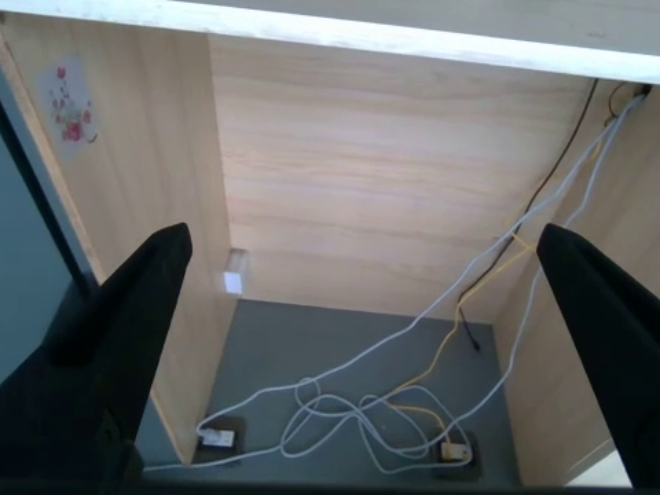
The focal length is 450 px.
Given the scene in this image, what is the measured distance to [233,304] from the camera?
1.293 m

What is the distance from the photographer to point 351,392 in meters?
1.192

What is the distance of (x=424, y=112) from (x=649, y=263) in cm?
45.9

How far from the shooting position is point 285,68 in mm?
859

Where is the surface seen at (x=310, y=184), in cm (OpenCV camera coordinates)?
(-4.3, -13.4, 104.2)

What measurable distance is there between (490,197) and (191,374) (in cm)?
74.1

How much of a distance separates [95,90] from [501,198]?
816 mm

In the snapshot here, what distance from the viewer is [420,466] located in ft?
3.583

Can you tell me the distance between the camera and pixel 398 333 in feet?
4.287

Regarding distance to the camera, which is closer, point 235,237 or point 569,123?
point 569,123

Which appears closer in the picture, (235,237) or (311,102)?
(311,102)

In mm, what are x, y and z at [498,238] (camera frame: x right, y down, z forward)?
(398, -19, 1117)

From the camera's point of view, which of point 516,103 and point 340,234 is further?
point 340,234

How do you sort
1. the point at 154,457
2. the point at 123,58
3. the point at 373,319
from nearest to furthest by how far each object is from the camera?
the point at 123,58 < the point at 154,457 < the point at 373,319

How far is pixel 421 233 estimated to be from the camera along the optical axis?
44.24 inches

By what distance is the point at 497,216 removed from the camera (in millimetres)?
1072

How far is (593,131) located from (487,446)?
74.7 cm

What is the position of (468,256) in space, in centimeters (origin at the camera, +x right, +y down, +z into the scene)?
(34.2, 2.5, 116.9)

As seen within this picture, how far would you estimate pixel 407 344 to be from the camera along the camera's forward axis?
50.71 inches

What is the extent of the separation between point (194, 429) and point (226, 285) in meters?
0.337

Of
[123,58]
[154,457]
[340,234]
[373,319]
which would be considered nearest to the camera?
[123,58]

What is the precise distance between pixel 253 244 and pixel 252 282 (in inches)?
5.95

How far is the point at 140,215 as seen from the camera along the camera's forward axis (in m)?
0.644
